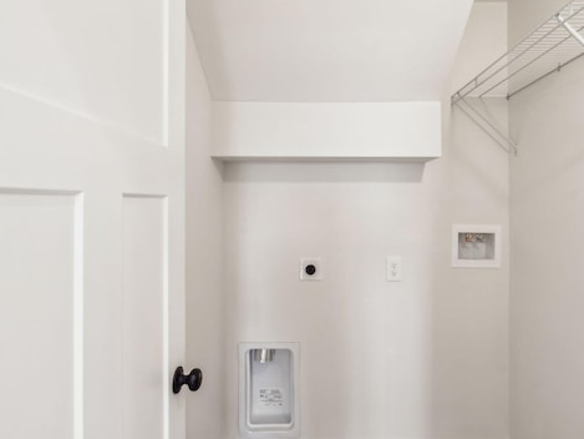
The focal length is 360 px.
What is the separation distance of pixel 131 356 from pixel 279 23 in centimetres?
110

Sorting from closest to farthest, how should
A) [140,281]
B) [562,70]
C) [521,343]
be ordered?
1. [140,281]
2. [562,70]
3. [521,343]

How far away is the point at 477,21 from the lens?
1620 mm

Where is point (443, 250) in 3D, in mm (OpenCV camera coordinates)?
(730, 144, 1668)

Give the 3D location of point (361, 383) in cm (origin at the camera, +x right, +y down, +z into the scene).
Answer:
(33, 77, 169)

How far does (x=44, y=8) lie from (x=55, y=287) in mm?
353

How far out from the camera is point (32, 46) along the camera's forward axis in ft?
1.47

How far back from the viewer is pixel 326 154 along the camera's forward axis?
1.44 metres

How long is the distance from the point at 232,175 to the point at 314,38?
0.71 metres

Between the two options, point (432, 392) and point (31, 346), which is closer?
point (31, 346)

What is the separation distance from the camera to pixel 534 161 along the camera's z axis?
4.70ft

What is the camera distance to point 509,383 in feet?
5.40

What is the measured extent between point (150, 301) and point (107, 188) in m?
0.26

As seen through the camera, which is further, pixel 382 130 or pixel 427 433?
pixel 427 433

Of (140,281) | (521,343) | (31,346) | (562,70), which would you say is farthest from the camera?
(521,343)

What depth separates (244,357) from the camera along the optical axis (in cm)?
171

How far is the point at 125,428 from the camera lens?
25.5 inches

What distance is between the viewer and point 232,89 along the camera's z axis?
4.67 feet

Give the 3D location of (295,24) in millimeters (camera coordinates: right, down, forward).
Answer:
(17, -674, 1220)

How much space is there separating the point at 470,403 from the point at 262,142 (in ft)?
5.05

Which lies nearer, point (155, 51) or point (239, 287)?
point (155, 51)

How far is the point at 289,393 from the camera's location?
1736 mm

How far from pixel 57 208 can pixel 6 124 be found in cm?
13
